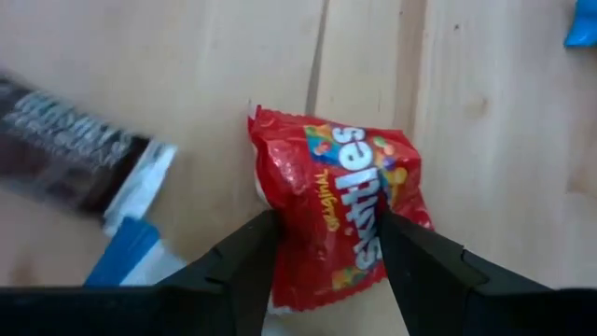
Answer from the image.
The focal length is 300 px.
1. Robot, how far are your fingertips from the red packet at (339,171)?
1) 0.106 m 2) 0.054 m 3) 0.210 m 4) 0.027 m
4
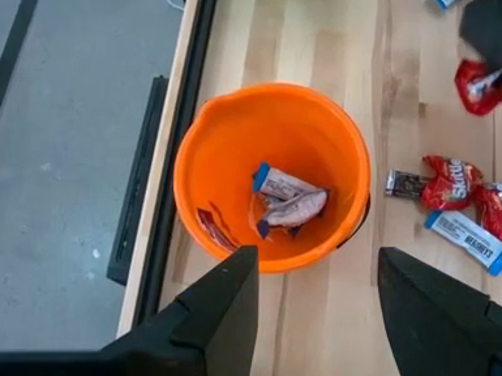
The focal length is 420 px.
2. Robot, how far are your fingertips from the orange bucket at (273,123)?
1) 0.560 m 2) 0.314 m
2
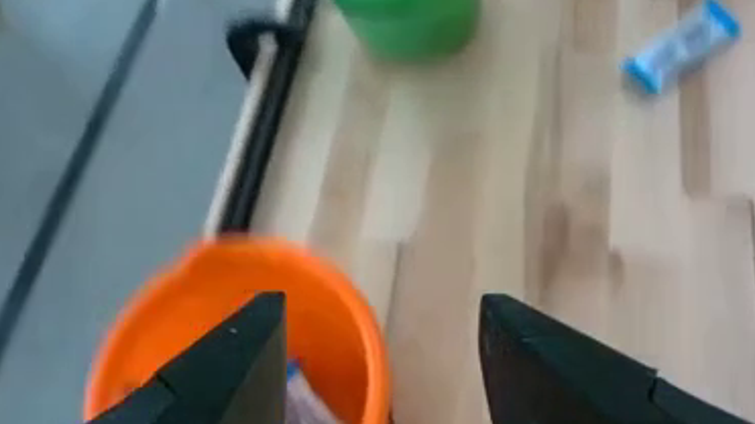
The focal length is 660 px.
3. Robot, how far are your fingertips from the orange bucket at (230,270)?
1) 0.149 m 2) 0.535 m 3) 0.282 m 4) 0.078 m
3
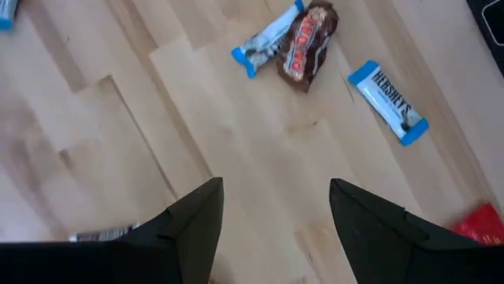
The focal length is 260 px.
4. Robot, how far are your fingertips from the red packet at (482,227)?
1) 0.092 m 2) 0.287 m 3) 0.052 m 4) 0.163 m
2
